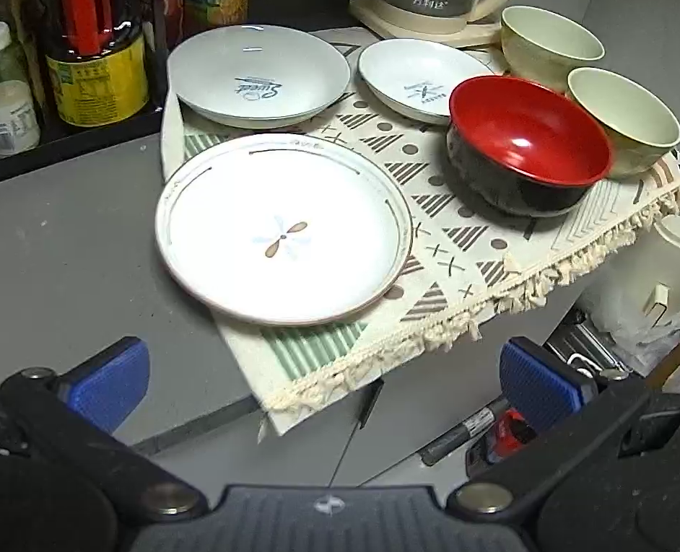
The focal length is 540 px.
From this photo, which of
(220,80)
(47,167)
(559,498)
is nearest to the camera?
(559,498)

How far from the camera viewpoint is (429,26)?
0.658 metres

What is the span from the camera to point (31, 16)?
0.404 m

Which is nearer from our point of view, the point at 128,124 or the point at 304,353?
the point at 304,353

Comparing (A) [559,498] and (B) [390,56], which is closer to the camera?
(A) [559,498]

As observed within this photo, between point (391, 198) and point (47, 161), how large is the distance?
33.1cm

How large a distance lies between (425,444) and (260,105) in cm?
75.1

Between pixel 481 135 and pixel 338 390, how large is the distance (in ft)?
0.975

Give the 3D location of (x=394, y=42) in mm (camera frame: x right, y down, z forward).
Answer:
(70, -289, 626)

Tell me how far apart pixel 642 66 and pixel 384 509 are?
1.389 meters

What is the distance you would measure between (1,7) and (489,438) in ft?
3.519

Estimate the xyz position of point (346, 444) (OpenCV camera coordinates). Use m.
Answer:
(0.008, 0.208, 0.645)

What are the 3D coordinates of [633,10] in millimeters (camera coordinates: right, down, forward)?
(728, -625, 1059)

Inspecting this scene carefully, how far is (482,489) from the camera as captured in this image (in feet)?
0.216

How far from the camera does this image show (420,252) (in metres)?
0.447

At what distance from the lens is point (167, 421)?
1.110 feet

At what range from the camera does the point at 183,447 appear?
38.0 centimetres

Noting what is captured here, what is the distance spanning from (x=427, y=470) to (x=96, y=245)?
35.68 inches

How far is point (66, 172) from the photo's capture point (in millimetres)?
463

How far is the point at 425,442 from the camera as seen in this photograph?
1013 mm

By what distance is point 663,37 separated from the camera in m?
1.024

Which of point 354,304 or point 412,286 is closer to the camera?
point 354,304

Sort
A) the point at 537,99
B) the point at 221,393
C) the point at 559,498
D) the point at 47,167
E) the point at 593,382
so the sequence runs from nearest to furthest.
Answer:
the point at 559,498 < the point at 593,382 < the point at 221,393 < the point at 47,167 < the point at 537,99
